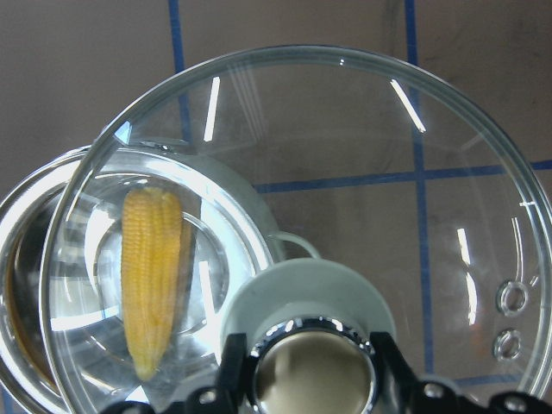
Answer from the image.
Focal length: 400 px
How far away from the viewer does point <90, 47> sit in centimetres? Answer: roughly 41.3 centimetres
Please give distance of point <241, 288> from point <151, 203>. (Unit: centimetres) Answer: roughly 15.1 centimetres
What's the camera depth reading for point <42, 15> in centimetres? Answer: roughly 40.9 centimetres
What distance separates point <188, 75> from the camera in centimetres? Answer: roughly 17.8 centimetres
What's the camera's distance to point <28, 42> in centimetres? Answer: roughly 41.2 centimetres
